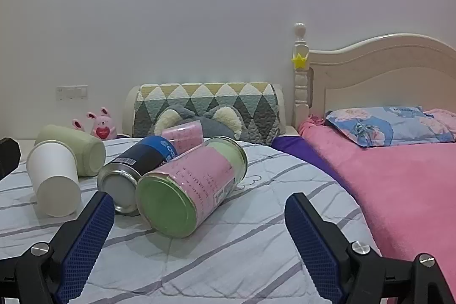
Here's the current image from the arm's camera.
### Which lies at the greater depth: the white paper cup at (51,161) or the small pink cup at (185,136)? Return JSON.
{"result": "small pink cup"}

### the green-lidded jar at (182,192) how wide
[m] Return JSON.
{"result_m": 0.060}

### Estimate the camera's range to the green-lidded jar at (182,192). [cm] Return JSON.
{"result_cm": 21.0}

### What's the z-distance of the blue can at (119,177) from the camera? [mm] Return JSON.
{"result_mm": 258}

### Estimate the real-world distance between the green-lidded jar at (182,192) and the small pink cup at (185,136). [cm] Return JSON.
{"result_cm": 21.3}

